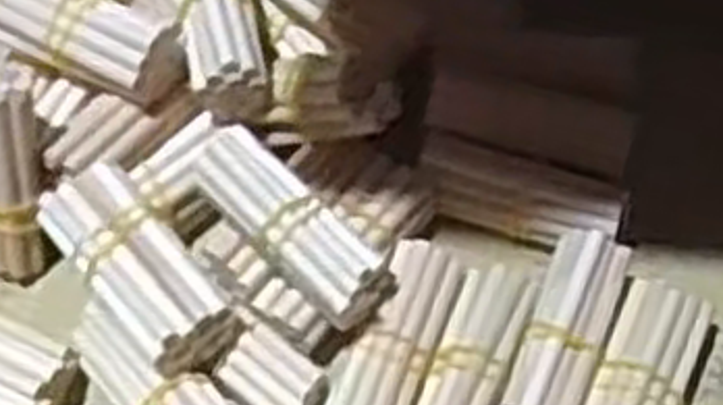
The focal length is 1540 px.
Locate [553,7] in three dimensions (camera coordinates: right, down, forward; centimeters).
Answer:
(5.4, -5.5, 43.0)

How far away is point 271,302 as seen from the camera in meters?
0.39

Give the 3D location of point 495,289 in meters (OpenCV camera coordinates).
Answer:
(0.034, 0.022, 0.389)

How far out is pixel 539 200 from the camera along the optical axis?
0.40m

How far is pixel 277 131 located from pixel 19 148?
0.07 m

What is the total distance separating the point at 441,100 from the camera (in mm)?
413

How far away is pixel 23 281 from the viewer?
1.357 ft

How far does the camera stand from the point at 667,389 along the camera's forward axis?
0.38m

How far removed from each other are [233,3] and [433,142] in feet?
0.21

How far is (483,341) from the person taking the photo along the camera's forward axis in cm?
37.9

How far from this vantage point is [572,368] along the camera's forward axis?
1.232 feet

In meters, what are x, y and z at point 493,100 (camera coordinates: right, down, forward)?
(0.036, -0.028, 0.417)

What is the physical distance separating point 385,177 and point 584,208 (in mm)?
53

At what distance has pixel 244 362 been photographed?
38.1cm

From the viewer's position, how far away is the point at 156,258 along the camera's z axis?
1.233 feet

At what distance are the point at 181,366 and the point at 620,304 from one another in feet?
0.37
